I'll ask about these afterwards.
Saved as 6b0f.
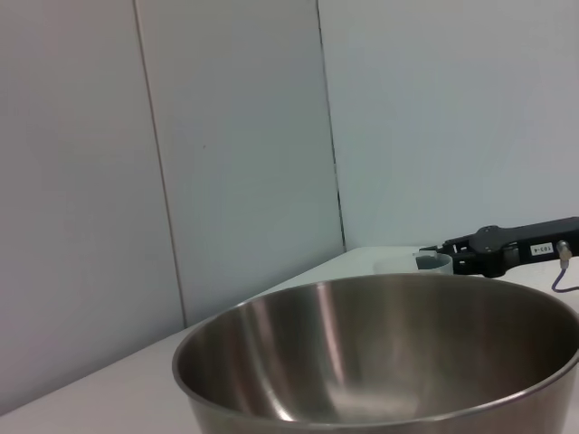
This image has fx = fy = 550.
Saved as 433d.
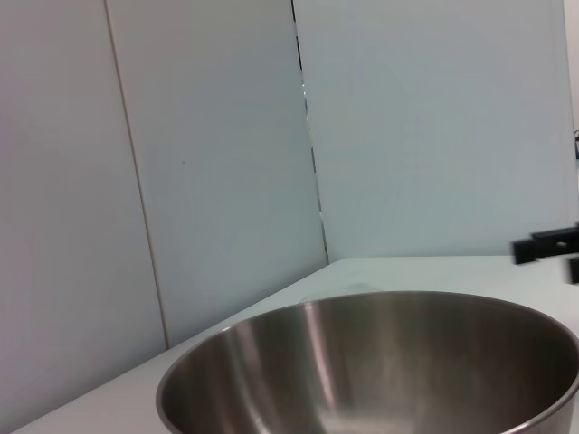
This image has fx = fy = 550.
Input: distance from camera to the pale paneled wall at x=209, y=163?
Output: I'd say 27.8 in.
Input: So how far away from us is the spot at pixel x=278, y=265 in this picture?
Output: About 32.5 in.
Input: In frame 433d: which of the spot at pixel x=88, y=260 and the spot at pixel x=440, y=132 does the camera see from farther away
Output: The spot at pixel x=440, y=132.
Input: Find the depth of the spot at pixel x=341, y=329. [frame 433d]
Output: Roughly 15.4 in from the viewpoint.
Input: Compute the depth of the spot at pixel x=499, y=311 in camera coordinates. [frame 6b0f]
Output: Approximately 13.6 in.
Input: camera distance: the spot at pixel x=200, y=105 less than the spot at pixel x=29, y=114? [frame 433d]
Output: no
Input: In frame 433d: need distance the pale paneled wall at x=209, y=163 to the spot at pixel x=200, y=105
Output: ~2.9 in
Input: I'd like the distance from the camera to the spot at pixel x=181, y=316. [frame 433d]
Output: 25.8 in.
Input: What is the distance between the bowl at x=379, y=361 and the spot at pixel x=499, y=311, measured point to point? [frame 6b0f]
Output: About 3.6 in apart.
